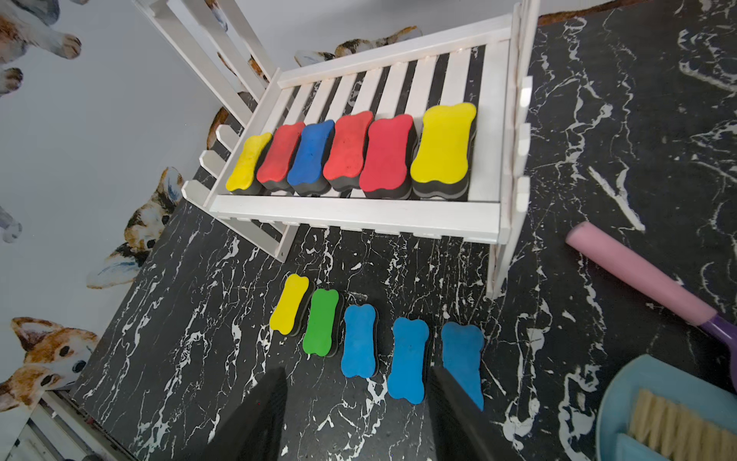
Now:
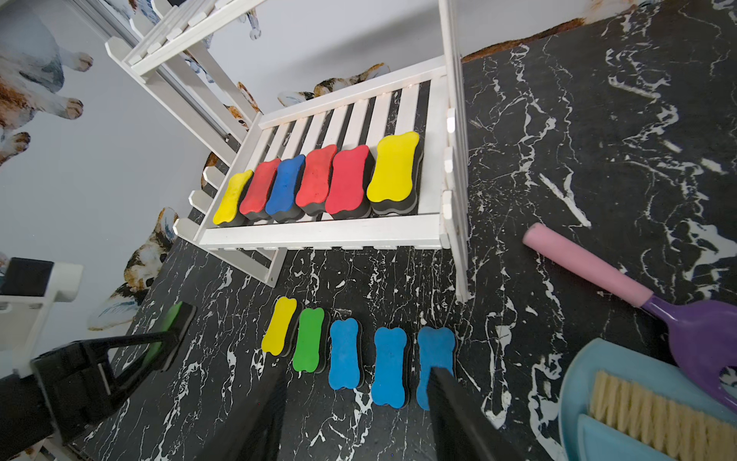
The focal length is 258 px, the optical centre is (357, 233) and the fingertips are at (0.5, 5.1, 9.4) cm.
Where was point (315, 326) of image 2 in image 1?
[327, 308]
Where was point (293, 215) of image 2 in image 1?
[318, 189]
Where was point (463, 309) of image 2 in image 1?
[491, 306]
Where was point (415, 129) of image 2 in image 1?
[466, 101]
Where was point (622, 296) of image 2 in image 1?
[677, 311]
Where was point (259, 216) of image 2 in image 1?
[279, 185]
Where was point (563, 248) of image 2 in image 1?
[615, 252]
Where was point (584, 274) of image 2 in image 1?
[635, 283]
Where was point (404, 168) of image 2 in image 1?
[458, 145]
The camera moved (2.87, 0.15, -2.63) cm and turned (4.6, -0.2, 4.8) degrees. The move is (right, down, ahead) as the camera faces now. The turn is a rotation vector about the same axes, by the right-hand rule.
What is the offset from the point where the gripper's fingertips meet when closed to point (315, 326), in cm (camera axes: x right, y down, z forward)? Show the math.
In image 1: (327, 308)
Lens distortion: small
With the camera's turn undone = (327, 308) rotated by (-4.6, 0.2, -4.8) degrees = (335, 333)
Shift in x = 335 − 315 = 20 px
Pixels from centre = 335 − 357 = -22 px
Depth = (focal length × move right − pixels from centre × move ahead) ÷ shift = (258 × 2.87 − (-22) × (-2.63)) ÷ 20 = (740.46 − 57.86) ÷ 20 = 682.6 ÷ 20 = 34.1 cm
Right of the camera ≈ -5.5 cm
Down from the camera ≈ 11.4 cm
Offset = (right, down, depth) − fingertips = (-5.5, 11.4, 34.1) − (0.5, 5.1, 9.4) = (-6.0, 6.3, 24.7) cm
Between the fingers? no
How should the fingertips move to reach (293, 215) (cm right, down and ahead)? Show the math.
In image 1: (318, 189)
Lens distortion: small
With the camera's turn undone = (318, 189) rotated by (-4.6, 0.2, -4.8) degrees = (317, 213)
Shift in x = 317 − 293 = 24 px
Pixels from centre = 317 − 357 = -40 px
Depth = (focal length × move right − pixels from centre × move ahead) ÷ shift = (258 × 2.87 − (-40) × (-2.63)) ÷ 24 = (740.46 − 105.2) ÷ 24 = 635.26 ÷ 24 = 26.5 cm
Right of the camera ≈ -6.6 cm
Down from the camera ≈ -1.7 cm
Offset = (right, down, depth) − fingertips = (-6.6, -1.7, 26.5) − (0.5, 5.1, 9.4) = (-7.1, -6.8, 17.1) cm
Between the fingers? no
